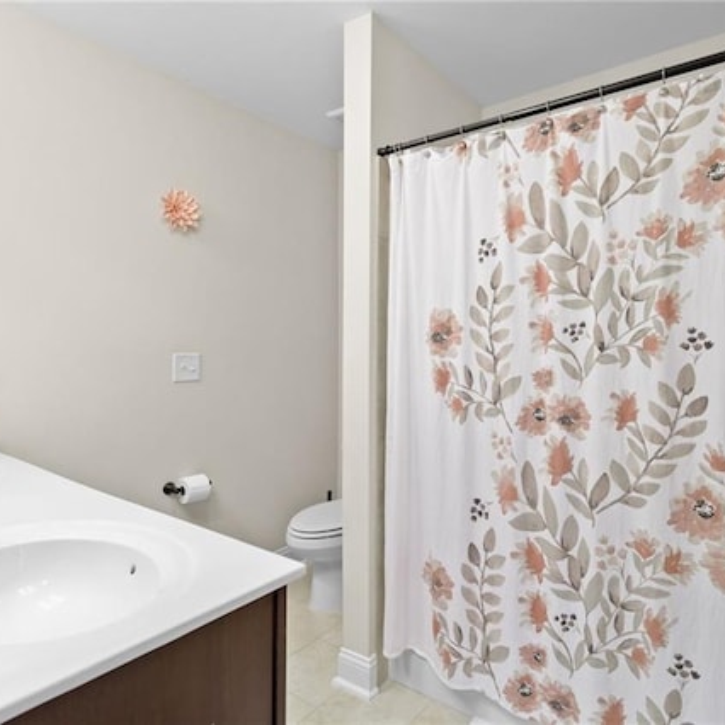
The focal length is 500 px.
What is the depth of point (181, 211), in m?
2.13
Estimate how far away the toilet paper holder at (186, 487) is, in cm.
213.1
